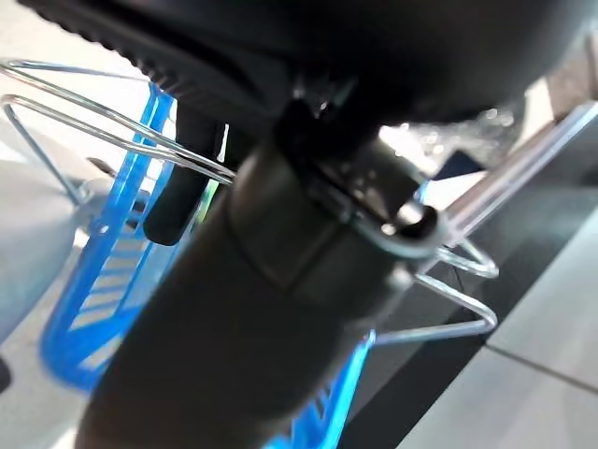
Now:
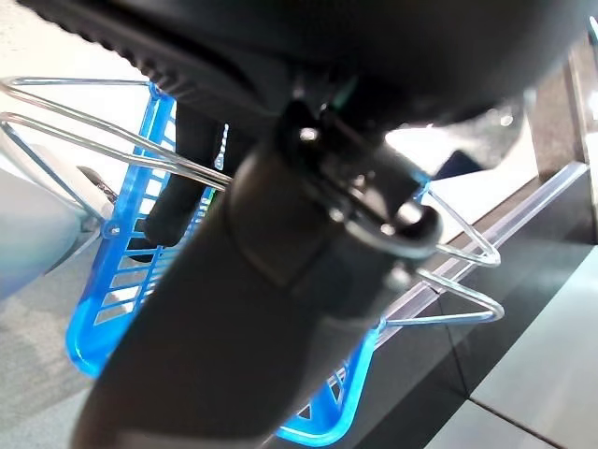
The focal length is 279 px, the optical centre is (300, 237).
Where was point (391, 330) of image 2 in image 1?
hidden
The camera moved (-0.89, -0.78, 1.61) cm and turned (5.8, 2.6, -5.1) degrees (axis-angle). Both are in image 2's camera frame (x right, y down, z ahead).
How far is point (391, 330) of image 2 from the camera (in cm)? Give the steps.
In image 1: hidden, so can't triangulate
Depth ≈ 57.9 cm
